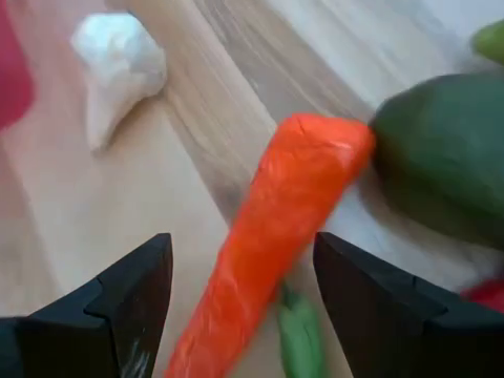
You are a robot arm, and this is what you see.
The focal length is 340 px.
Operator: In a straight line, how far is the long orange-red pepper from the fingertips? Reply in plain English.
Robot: The distance from the fingertips to the long orange-red pepper is 0.018 meters.
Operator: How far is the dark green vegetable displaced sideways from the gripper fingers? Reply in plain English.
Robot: Measured left/right from the fingertips, the dark green vegetable sits 0.065 meters right.
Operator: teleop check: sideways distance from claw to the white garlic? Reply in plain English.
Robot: The off-center distance of the white garlic from the gripper centerline is 0.053 meters left.
